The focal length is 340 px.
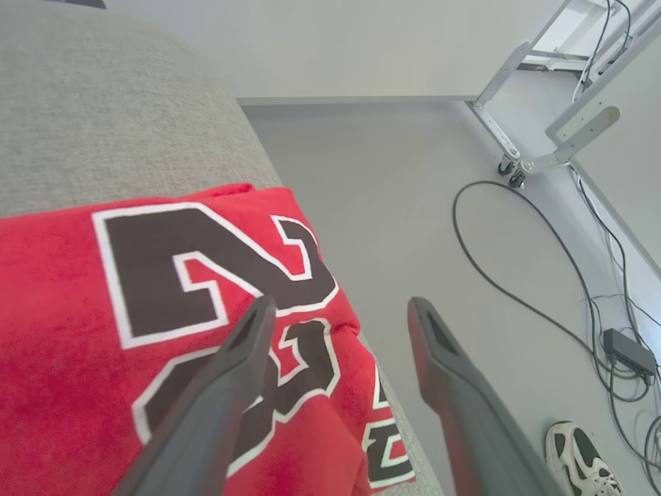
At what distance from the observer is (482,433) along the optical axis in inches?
2.47

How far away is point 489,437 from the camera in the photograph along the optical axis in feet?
0.202

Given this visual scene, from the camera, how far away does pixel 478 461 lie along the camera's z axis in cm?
5.9

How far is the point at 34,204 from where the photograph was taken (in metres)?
0.164

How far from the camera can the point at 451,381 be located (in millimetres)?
74
